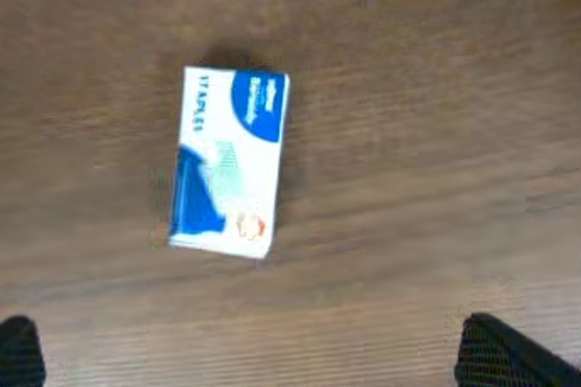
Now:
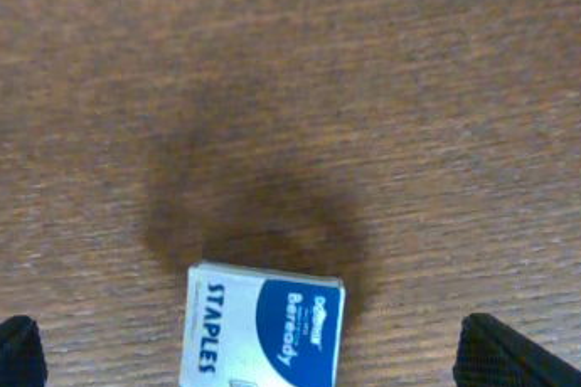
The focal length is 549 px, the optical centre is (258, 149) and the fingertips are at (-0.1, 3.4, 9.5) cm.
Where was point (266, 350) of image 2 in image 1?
[237, 115]
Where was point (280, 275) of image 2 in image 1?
[247, 70]
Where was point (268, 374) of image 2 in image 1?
[238, 130]
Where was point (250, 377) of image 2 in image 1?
[227, 137]
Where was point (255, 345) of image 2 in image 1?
[229, 112]
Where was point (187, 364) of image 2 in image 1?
[185, 127]
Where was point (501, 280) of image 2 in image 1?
[397, 81]
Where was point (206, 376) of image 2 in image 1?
[197, 133]
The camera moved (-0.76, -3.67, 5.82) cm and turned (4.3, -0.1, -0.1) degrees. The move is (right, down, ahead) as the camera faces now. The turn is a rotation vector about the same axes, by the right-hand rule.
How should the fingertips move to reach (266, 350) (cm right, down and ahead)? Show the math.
Same point in image 1: (237, 115)
Lens distortion: small
Corrected for the turn = (237, 115) rotated by (-4.3, 0.1, 0.1) degrees = (238, 156)
Disparity in y = 156 − 350 = -194 px
Pixels from centre = 156 − 149 = 7 px
Depth = (focal length × move down − pixels from centre × move ahead) ÷ disparity = (549 × (-3.67) − 7 × 5.82) ÷ (-194) = (-2014.83 − 40.74) ÷ (-194) = -2055.57 ÷ (-194) = 10.6 cm
Right of the camera = (x − centre x) × depth ÷ focal length = (266 − 258) × 10.6 ÷ 549 = 0.2 cm
Down from the camera = (y − centre y) × depth ÷ focal length = (350 − 149) × 10.6 ÷ 549 = 3.9 cm
Offset = (right, down, depth) − fingertips = (0.2, 3.9, 10.6) − (-0.1, 3.4, 9.5) = (0.3, 0.5, 1.1) cm
Is that point where the fingertips would close? maybe
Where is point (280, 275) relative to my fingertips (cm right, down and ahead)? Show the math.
Same point in image 1: (247, 70)
Lens distortion: small
Corrected for the turn = (247, 70) rotated by (-4.3, 0.1, 0.1) degrees = (248, 112)
Disparity in y = 112 − 275 = -163 px
Pixels from centre = 112 − 149 = -37 px
Depth = (focal length × move down − pixels from centre × move ahead) ÷ disparity = (549 × (-3.67) − (-37) × 5.82) ÷ (-163) = (-2014.83 − (-215.34)) ÷ (-163) = -1799.49 ÷ (-163) = 11.0 cm
Right of the camera = (x − centre x) × depth ÷ focal length = (280 − 258) × 11.0 ÷ 549 = 0.4 cm
Down from the camera = (y − centre y) × depth ÷ focal length = (275 − 149) × 11.0 ÷ 549 = 2.5 cm
Offset = (right, down, depth) − fingertips = (0.4, 2.5, 11.0) − (-0.1, 3.4, 9.5) = (0.5, -0.9, 1.5) cm
Is that point where the fingertips would close? no
